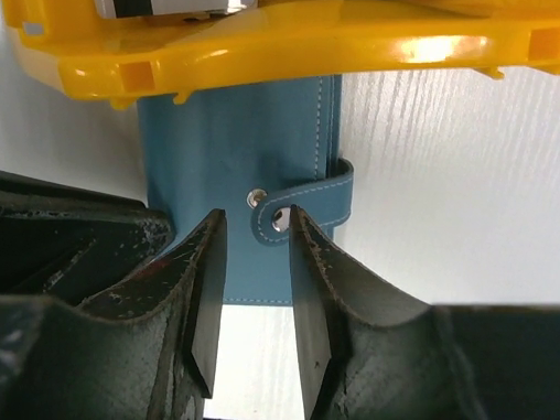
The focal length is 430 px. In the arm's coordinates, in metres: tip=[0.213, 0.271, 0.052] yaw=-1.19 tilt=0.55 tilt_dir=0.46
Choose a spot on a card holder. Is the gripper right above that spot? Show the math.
Card holder: pixel (238, 147)
Spot straight below the gripper: (260, 197)
Offset right in the picture ≈ -0.009 m
Offset up in the picture ≈ 0.019 m
Picture right, in the arm's axes = (cos(yaw), sin(yaw)) = (cos(-1.19), sin(-1.19)) = (0.372, -0.928)
Picture up, in the arm's axes = (-sin(yaw), cos(yaw)) = (0.928, 0.372)
Move = offset right × picture right + offset up × picture up = -0.009 × (0.372, -0.928) + 0.019 × (0.928, 0.372) = (0.014, 0.015) m
Target = tip + move = (0.213, 0.271) + (0.014, 0.015) = (0.227, 0.286) m
Distance to move = √(0.014² + 0.015²) = 0.021 m
Lined up (within 0.02 m)? 0.021 ≥ 0.02, so no
